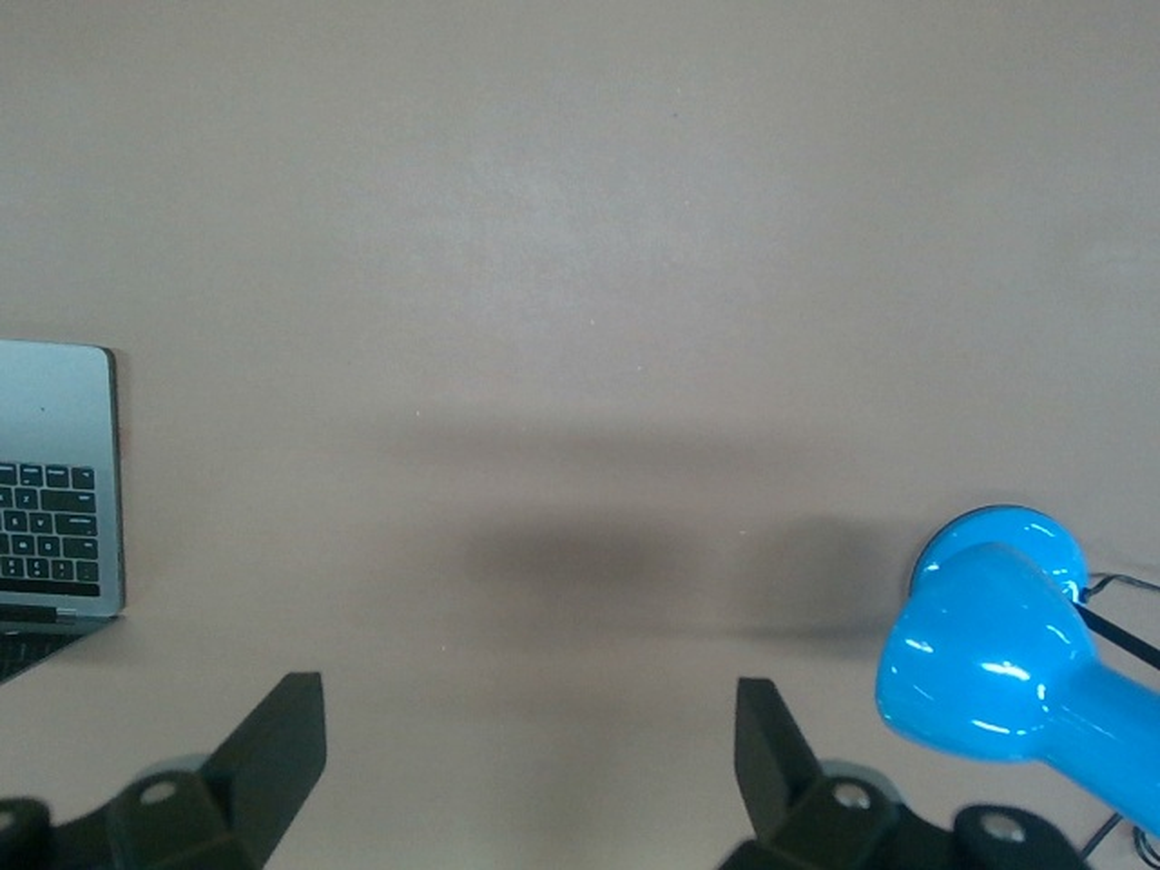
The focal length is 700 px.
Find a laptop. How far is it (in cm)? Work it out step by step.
Pixel: (62, 571)
Edges: (61, 345), (61, 647)
Apparent size = 647 − 345 = 302 px
Actual size ≈ 22.5 cm
Depth = focal length × actual size / apparent size = 700 × 22.5 / 302 = 52.2 cm
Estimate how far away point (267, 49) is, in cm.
48.8
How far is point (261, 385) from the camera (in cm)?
52.7
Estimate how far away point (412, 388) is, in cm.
53.1
